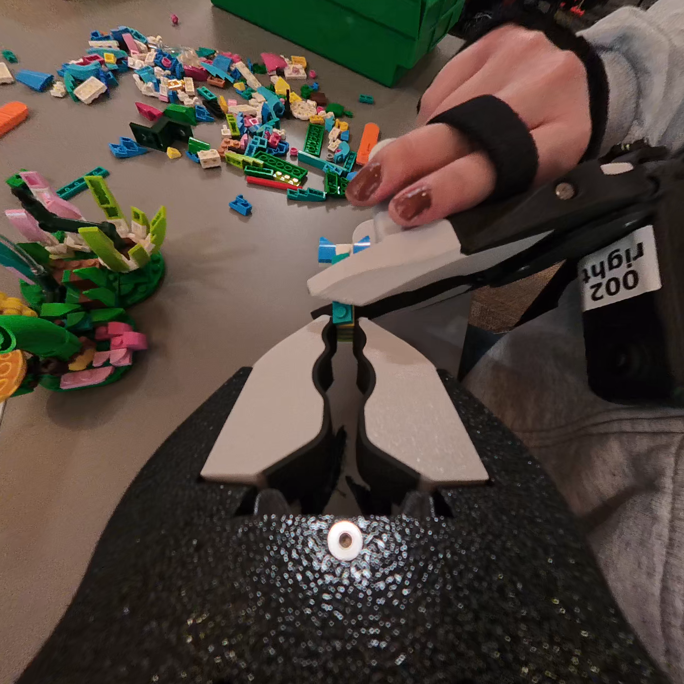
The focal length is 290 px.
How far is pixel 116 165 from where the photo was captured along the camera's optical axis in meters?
0.234

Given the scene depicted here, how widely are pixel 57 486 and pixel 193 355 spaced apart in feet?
0.285

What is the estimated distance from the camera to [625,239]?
13.7cm

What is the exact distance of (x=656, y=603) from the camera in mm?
112

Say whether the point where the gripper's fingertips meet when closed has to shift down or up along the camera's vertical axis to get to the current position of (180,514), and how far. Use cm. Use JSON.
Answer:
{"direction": "down", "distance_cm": 4.3}

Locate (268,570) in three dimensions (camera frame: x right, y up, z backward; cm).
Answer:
(-1.2, -3.7, -4.6)

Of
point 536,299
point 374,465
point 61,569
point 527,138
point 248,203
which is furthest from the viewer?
point 536,299

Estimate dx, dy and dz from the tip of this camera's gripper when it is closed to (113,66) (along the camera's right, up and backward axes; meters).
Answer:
(-0.220, 0.255, -0.132)

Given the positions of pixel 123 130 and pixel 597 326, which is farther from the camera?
pixel 123 130

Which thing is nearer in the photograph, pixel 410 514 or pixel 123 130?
pixel 410 514

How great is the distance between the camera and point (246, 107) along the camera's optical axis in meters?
0.282

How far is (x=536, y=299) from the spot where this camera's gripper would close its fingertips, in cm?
44.4

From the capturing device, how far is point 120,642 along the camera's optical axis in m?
0.039

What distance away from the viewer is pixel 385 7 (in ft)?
0.979

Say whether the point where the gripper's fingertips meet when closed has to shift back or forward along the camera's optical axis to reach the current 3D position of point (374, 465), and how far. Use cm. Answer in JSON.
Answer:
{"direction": "back", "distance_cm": 7.3}

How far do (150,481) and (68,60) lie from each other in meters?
0.437

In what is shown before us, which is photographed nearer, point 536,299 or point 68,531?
point 68,531

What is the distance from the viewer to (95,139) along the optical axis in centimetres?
24.3

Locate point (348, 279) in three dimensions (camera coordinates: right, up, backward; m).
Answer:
(0.002, 0.023, -0.106)

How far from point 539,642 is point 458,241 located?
0.096 m

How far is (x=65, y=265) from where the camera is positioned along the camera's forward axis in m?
0.175

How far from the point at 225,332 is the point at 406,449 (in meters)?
0.154

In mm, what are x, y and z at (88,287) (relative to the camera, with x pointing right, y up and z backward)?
(-139, 30, -157)

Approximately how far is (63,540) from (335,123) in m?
0.383

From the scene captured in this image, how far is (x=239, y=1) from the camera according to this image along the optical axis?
358 mm

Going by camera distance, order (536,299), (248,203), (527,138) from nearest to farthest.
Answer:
(527,138), (248,203), (536,299)

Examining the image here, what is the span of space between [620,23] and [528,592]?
24.2 cm
